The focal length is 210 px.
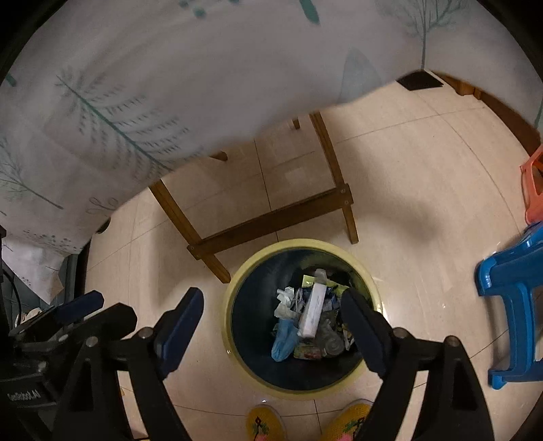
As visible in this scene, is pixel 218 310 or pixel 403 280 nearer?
pixel 403 280

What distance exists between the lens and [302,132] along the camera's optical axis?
730 millimetres

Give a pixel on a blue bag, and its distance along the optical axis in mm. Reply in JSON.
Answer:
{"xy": [283, 341], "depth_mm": 350}

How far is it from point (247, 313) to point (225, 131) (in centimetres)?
32.1

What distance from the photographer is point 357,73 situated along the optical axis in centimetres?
7.7

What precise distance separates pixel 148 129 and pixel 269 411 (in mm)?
611

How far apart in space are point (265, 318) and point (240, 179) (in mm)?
515

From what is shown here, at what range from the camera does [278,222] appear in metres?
0.44

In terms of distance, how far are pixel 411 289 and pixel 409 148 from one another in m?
0.45

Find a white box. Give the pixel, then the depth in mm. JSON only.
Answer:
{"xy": [313, 307], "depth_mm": 347}

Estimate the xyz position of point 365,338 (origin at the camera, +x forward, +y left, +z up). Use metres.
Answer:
(0.080, -0.043, -0.048)

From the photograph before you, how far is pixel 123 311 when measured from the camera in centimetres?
8.7

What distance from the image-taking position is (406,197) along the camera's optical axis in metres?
0.49

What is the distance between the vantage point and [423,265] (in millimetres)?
415

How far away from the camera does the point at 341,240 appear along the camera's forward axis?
52.4 centimetres

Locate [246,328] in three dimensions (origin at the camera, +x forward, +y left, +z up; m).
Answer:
(0.339, 0.044, -0.168)

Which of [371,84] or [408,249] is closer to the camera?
[371,84]

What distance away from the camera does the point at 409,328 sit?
376 millimetres

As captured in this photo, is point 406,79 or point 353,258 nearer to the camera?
point 353,258
